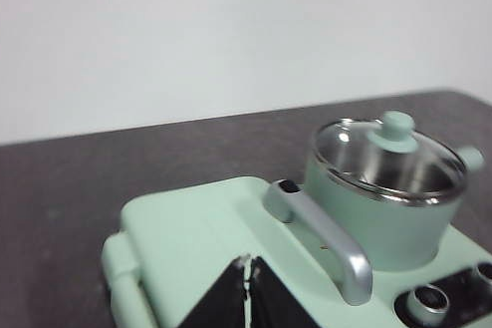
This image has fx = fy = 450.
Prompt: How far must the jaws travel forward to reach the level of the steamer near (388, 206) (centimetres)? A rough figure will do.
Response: Estimated 26 centimetres.

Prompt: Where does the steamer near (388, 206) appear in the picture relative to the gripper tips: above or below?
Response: The steamer near (388, 206) appears above the gripper tips in the picture.

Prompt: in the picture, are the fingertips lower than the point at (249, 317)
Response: No.

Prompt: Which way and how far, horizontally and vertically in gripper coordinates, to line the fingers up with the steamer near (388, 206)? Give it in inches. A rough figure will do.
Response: It's 5 inches right and 4 inches down.

